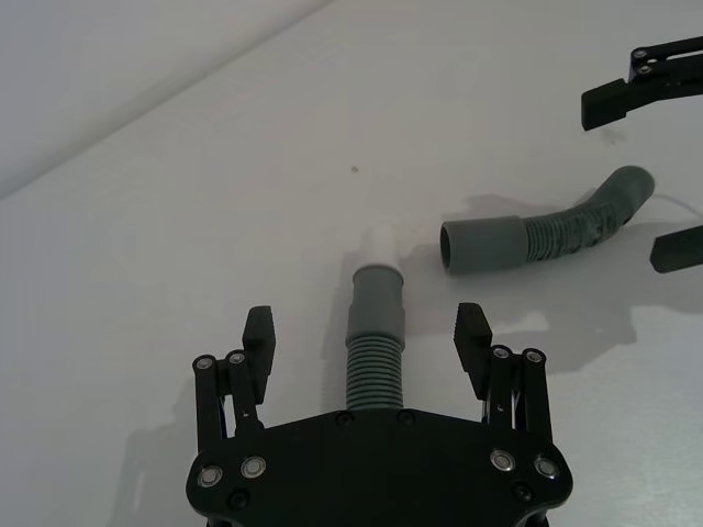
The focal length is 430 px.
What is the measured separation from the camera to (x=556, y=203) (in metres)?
0.276

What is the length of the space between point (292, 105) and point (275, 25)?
13.1cm

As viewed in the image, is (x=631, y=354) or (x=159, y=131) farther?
(x=159, y=131)

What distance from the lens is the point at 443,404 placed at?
197 millimetres

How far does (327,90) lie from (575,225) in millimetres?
212

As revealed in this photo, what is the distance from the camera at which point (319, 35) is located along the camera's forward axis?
0.395 m

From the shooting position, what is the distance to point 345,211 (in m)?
0.266

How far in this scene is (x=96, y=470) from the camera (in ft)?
0.617

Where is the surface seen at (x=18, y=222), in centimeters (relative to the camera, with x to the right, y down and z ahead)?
(-21.5, -2.8, 27.6)

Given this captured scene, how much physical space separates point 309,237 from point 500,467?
0.605 ft

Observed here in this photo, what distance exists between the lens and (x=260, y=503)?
7.9cm

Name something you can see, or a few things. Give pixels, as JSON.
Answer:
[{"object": "short hose", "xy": [374, 368]}]

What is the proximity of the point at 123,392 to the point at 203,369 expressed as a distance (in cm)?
10.0

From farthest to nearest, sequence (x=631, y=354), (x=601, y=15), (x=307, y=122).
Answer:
(x=601, y=15), (x=307, y=122), (x=631, y=354)

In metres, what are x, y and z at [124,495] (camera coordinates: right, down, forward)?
(-0.096, 0.098, 0.183)

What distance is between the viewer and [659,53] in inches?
6.78

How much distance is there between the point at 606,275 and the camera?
24.3cm

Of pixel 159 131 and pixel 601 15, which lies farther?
pixel 601 15
